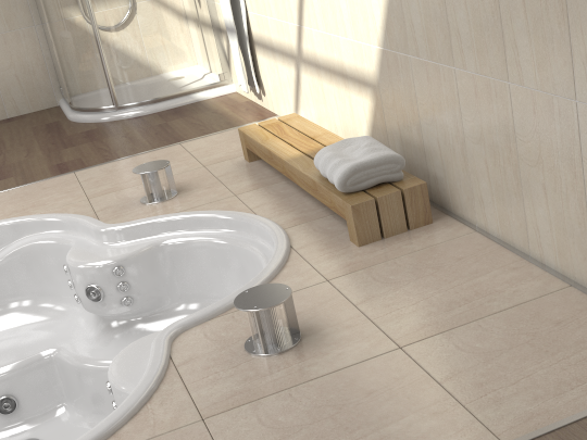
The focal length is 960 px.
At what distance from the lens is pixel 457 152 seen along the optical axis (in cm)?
291

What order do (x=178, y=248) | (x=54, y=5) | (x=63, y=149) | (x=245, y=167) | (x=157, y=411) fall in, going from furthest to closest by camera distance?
(x=54, y=5) → (x=63, y=149) → (x=245, y=167) → (x=178, y=248) → (x=157, y=411)

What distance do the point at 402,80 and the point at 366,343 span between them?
3.60 ft

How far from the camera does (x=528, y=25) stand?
7.57 feet

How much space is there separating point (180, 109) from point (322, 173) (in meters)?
2.29

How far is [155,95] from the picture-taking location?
17.5 ft

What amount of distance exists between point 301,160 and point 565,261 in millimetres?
1246

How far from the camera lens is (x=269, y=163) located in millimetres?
3742

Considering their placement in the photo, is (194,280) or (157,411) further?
(194,280)

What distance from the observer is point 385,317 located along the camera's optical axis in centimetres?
249

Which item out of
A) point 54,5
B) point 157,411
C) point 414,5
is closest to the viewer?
point 157,411

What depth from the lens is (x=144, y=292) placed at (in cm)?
352

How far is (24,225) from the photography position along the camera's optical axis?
3.88 metres

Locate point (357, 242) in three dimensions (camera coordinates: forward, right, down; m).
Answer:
(2.97, 0.20, 0.07)

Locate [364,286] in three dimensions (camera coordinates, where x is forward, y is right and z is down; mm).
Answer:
(2695, 200, 186)

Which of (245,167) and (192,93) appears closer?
(245,167)

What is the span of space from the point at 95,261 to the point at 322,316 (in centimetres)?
119

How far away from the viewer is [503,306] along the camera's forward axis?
241cm

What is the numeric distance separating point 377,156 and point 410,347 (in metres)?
0.85

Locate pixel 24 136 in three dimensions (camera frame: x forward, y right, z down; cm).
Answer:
(540, -148, -46)

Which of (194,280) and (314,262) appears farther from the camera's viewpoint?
(194,280)

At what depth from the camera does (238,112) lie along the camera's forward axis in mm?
4962

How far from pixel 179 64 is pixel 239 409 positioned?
3.41m
